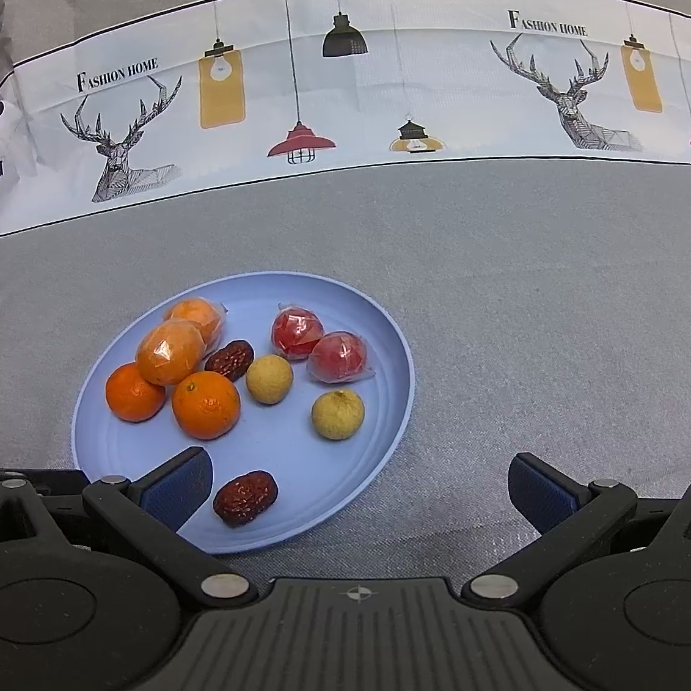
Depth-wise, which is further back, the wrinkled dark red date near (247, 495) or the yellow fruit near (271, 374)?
the yellow fruit
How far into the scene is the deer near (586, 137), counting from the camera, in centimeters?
51 centimeters
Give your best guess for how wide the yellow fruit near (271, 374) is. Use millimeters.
26 millimeters
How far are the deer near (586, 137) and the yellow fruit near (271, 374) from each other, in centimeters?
53 centimeters
